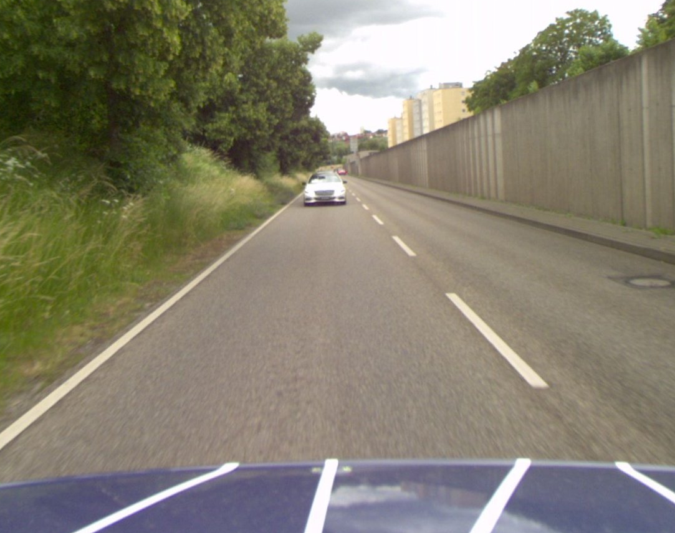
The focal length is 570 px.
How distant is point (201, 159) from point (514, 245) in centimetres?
1574

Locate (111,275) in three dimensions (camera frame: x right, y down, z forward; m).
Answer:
(-3.29, 0.09, 8.34)

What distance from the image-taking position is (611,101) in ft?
36.9

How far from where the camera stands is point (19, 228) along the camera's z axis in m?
7.23

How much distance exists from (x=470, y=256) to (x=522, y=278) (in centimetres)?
215

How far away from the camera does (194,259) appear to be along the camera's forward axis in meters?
11.1

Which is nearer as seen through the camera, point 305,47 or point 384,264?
point 384,264

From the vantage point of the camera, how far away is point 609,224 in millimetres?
12063

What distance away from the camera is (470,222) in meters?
16.0

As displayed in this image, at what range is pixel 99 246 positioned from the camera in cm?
855

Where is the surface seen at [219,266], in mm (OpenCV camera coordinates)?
(-2141, -38, 10323)

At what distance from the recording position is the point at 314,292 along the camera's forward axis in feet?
26.1

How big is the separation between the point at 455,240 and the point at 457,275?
4.00 metres

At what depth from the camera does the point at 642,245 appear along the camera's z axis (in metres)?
9.94

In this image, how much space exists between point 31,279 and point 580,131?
1162 cm

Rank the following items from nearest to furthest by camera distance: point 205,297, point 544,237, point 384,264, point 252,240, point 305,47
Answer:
point 205,297 < point 384,264 < point 544,237 < point 252,240 < point 305,47

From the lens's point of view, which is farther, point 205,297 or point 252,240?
point 252,240

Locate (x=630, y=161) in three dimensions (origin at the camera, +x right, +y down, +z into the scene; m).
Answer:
(5.68, -2.07, 10.88)

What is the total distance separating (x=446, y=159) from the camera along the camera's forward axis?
2822 cm

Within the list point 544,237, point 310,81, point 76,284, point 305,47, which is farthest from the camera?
point 310,81

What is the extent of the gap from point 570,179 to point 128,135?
1056 centimetres

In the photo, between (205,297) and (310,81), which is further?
(310,81)

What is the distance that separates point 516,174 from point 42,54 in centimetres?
1361
